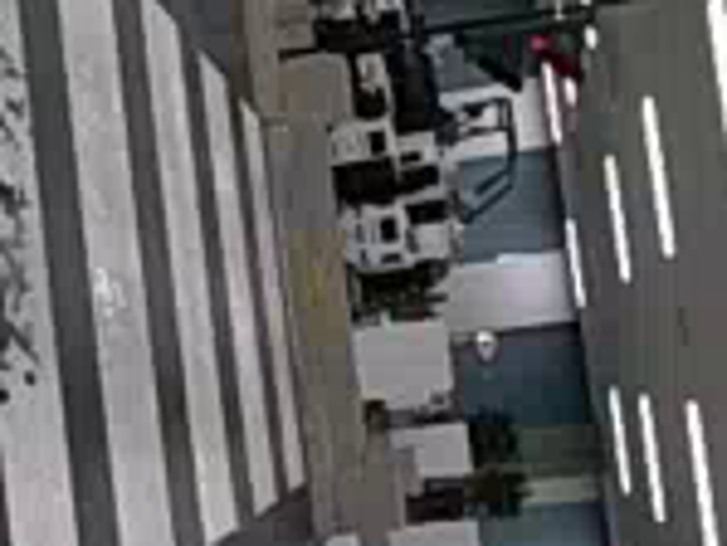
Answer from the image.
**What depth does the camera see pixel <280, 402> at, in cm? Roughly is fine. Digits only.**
591

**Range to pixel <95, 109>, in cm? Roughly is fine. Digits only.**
341

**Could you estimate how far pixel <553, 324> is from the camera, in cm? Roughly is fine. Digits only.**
1413

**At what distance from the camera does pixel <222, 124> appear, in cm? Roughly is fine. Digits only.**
545

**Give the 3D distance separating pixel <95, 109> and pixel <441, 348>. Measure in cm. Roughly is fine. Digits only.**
598

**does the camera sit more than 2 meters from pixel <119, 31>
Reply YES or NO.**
YES.

